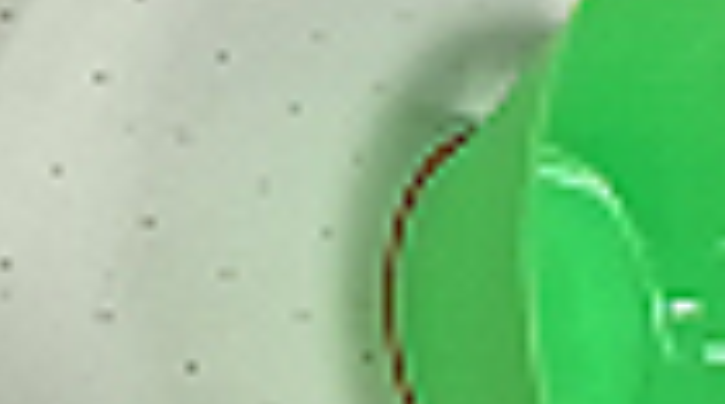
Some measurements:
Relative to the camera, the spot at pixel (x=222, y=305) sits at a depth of 23 cm.
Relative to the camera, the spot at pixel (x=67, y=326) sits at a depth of 20 cm.
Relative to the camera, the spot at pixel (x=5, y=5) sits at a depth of 20 cm.
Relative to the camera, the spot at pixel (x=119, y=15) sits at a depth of 22 cm.
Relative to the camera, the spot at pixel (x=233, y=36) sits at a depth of 24 cm.
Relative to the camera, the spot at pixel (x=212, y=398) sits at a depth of 22 cm.
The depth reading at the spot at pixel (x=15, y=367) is 19 cm.
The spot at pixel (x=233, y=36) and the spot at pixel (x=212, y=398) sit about 9 cm from each other.
